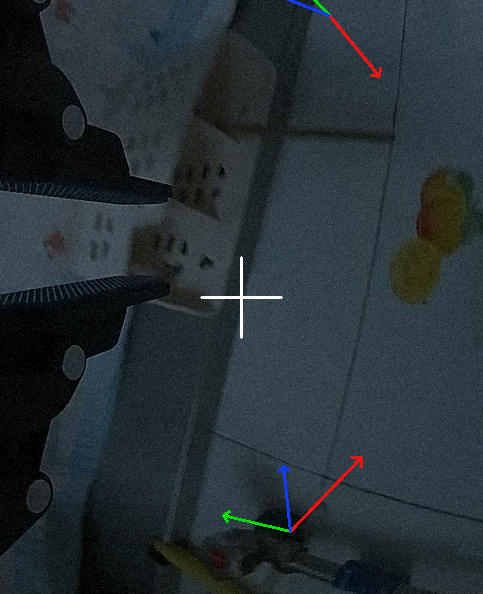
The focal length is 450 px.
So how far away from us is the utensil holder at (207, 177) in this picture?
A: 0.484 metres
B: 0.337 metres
B
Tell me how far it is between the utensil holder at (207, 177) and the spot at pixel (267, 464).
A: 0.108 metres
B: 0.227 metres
B
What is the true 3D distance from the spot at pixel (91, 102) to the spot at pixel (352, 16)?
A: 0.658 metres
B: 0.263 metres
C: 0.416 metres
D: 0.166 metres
B
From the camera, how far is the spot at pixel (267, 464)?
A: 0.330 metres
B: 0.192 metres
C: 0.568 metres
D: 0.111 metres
A
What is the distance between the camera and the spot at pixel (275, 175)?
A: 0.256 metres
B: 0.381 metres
B
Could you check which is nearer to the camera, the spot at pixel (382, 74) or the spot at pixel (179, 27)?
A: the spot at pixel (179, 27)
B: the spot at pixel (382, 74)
B
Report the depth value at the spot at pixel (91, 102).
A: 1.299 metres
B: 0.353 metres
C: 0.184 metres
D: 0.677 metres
B
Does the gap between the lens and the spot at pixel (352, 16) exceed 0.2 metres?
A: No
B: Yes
B
